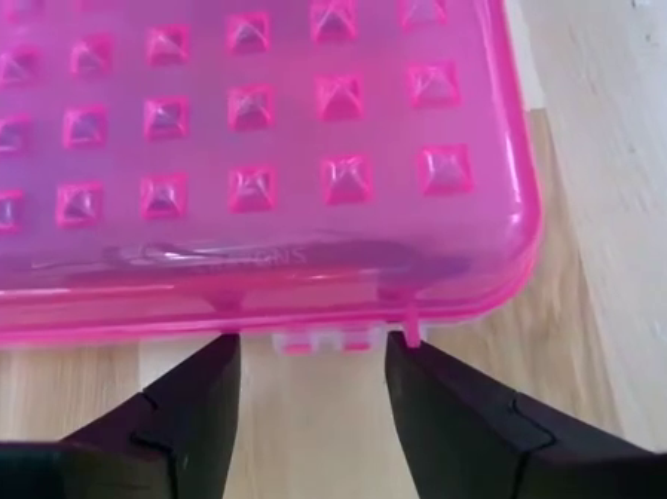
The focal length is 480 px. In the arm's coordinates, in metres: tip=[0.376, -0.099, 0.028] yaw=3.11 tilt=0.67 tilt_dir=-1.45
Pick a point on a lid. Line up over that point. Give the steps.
Lid: pixel (266, 101)
Where the gripper would land: (320, 371)
Error right in the image ≈ -0.006 m
Error up in the image ≈ 0.043 m
Image right, in the arm's axes = (cos(yaw), sin(yaw)) = (cos(3.11), sin(3.11)) = (-1.000, 0.032)
Image up, in the arm's axes = (-sin(yaw), cos(yaw)) = (-0.032, -1.000)
Move = error right × image right + error up × image up = -0.006 × (-1.000, 0.032) + 0.043 × (-0.032, -1.000) = (0.005, -0.043) m
Goal = tip + move = (0.376, -0.099) + (0.005, -0.043) = (0.381, -0.142) m
Distance to move = √(0.005² + (-0.043)²) = 0.043 m
Lined up before the move (within 0.02 m)? 0.043 ≥ 0.02, so no
